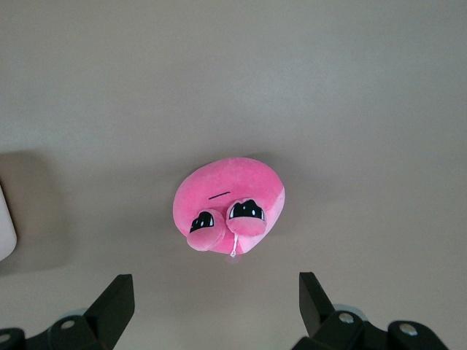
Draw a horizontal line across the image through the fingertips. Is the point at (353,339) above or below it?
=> The point at (353,339) appears below the fingertips in the image.
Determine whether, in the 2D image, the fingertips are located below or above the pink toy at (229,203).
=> In the 2D image, the fingertips are below the pink toy at (229,203).
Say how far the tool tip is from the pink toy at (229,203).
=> The gap from the gripper tips to the pink toy at (229,203) is around 25.1 centimetres.
